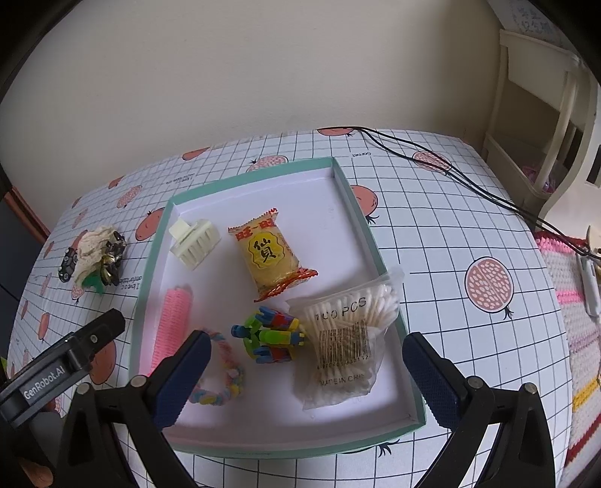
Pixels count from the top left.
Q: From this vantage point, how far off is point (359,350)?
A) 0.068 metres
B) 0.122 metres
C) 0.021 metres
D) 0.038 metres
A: B
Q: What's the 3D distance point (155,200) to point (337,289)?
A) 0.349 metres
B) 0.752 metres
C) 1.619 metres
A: A
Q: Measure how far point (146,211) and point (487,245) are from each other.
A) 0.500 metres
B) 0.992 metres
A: A
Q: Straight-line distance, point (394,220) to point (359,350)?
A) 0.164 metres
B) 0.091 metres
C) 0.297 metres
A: A
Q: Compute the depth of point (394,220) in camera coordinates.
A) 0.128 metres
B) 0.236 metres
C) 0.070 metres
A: B
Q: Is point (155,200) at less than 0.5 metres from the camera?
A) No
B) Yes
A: B
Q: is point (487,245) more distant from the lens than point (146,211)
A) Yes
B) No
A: B
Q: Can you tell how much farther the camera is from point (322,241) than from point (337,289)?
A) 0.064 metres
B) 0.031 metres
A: B
